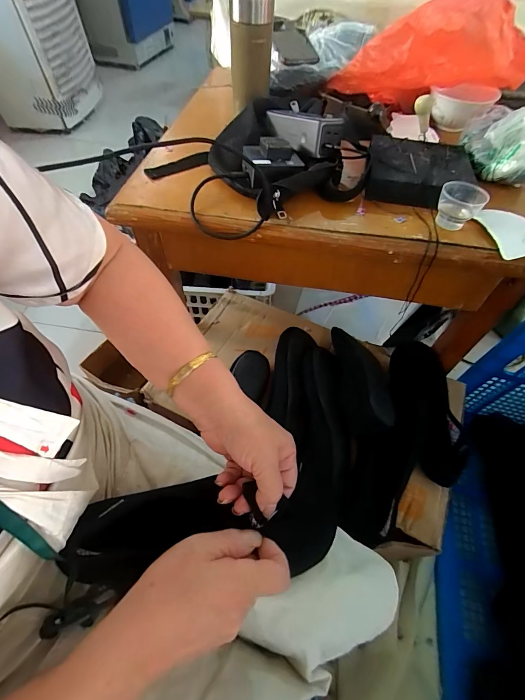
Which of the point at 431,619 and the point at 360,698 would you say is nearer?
the point at 360,698

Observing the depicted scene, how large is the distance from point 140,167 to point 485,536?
39.94 inches

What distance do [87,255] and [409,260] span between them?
388 millimetres

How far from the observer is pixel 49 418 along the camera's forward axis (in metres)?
0.212

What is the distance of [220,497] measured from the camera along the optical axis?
0.977 ft

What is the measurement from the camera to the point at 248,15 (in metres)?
0.507

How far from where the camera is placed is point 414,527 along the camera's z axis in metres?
0.503

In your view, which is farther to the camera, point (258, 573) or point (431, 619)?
point (431, 619)

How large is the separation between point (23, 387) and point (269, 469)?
19.4 centimetres

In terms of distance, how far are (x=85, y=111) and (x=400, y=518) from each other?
91.77 inches

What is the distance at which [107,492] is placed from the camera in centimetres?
34.4

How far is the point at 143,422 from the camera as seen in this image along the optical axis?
0.419m

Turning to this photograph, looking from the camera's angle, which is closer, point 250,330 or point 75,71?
point 250,330

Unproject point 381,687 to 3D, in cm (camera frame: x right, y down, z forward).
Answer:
(21.3, 60.3, 57.6)

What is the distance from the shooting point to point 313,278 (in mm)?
501

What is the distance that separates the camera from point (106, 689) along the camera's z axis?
203 mm

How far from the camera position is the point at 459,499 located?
767mm

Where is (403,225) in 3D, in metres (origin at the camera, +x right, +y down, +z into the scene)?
(0.192, -0.169, 0.439)

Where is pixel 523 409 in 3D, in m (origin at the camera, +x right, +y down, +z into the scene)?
(0.623, 0.141, 0.771)

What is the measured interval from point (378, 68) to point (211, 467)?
2.406 ft

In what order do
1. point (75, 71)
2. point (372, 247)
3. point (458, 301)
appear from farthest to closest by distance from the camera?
point (75, 71), point (458, 301), point (372, 247)

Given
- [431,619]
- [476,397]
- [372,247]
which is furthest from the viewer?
[476,397]

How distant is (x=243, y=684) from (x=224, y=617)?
11.8 cm
